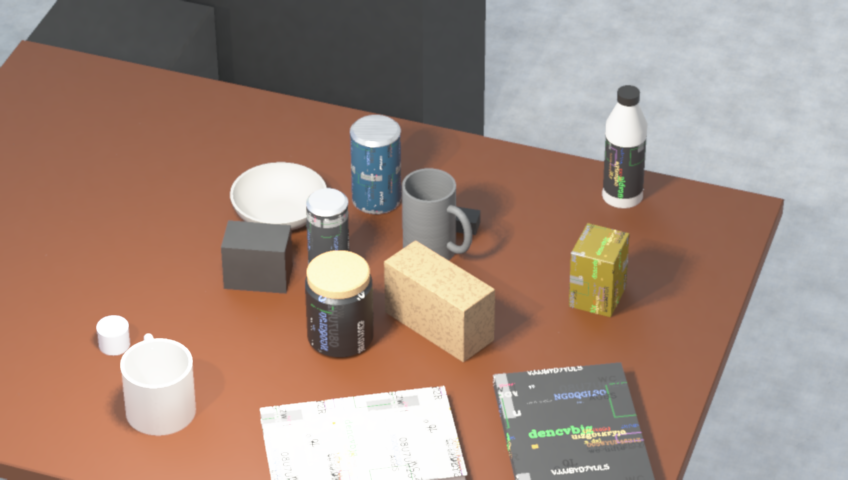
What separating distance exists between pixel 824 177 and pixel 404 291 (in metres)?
1.721

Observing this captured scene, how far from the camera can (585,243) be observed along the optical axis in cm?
332.6

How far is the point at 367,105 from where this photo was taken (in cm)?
450.3

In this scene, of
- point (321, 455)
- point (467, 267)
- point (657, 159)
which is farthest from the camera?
point (657, 159)

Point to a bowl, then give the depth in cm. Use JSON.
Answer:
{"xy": [275, 193], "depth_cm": 353.8}

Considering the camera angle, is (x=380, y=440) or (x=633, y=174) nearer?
(x=380, y=440)

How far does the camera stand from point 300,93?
453.6cm

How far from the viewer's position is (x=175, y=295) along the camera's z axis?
3.391 meters

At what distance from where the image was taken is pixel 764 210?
138.46 inches

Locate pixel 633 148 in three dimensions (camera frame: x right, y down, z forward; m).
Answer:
(0.274, -0.120, 3.458)

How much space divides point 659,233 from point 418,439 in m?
0.513

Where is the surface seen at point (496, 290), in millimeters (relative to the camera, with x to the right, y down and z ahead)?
(93, 65, 3396)

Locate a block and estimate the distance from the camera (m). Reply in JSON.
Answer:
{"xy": [257, 257], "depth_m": 3.358}

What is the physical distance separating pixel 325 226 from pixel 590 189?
421 millimetres

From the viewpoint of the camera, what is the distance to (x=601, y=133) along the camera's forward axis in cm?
494.5

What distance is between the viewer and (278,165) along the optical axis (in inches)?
139.20

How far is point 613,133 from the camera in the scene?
3450 millimetres

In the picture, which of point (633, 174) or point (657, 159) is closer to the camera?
point (633, 174)

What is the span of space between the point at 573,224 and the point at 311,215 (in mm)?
383
